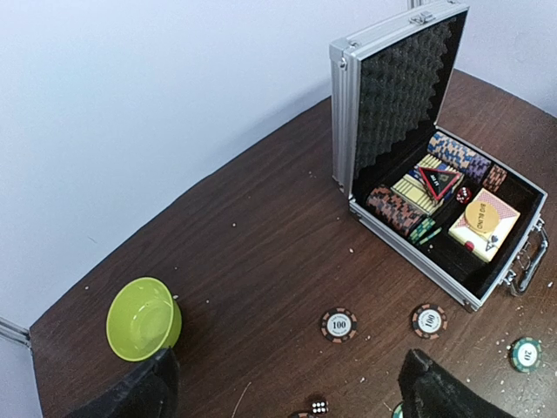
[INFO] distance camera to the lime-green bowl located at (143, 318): 36.5 centimeters
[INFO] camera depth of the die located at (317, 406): 25.5 centimeters
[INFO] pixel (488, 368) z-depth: 23.6 centimeters
